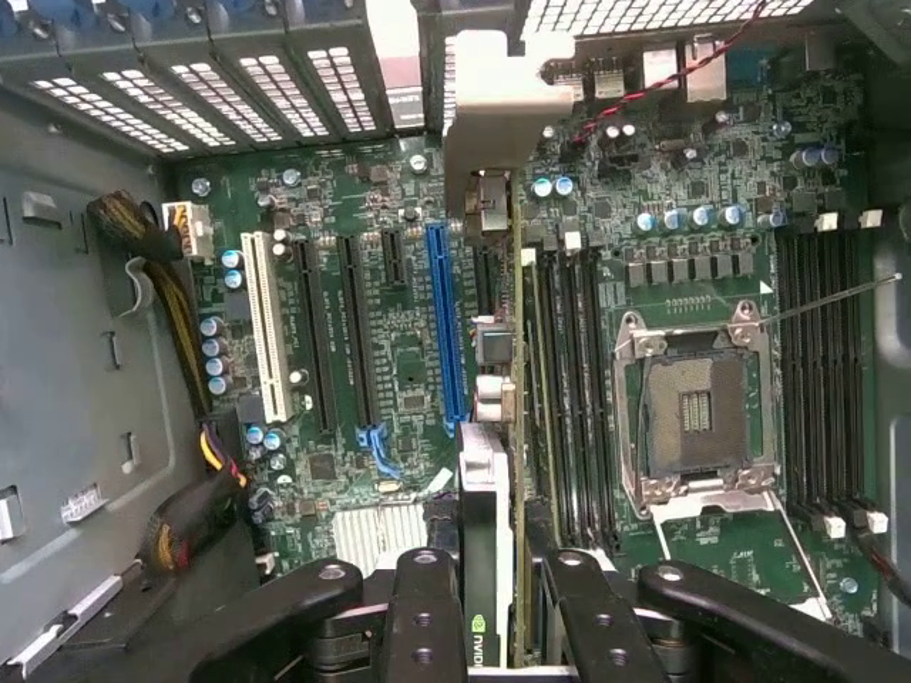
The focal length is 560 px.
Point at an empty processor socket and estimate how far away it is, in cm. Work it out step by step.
Position in the image: (696, 414)
Opposite edges: (617, 416), (773, 402)
Apparent span = sqrt((773 - 617)**2 + (416 - 402)**2) = 157 px
True span ~ 7.7 cm
Distance = focal length * true span / apparent span = 560 * 7.7 / 157 = 27.5 cm
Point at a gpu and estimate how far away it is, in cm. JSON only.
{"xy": [484, 483], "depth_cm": 13.1}
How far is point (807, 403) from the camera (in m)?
0.27
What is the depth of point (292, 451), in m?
0.27
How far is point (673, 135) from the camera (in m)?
0.26
